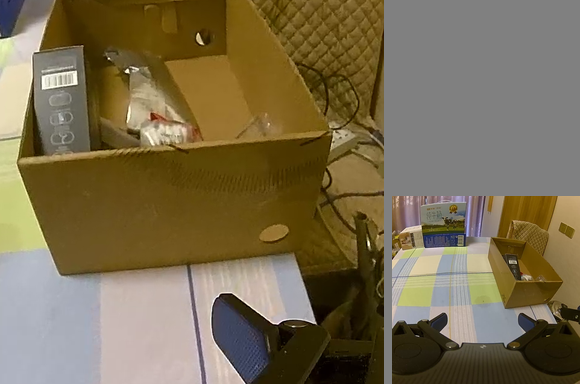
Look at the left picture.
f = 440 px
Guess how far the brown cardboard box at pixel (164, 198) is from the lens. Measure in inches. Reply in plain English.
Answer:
The brown cardboard box at pixel (164, 198) appears at a camera distance of 12.4 inches.
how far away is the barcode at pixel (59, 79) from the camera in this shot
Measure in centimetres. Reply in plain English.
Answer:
From the lens, the barcode at pixel (59, 79) is about 33.4 centimetres away.
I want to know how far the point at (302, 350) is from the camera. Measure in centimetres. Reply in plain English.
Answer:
Seen from the camera, the point at (302, 350) lies at a depth of 8.5 centimetres.
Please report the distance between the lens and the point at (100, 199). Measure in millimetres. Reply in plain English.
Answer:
Measured from the camera, the point at (100, 199) is 308 millimetres away.
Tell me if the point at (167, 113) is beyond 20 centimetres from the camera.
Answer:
Yep
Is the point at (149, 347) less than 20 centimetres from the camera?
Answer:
Nope
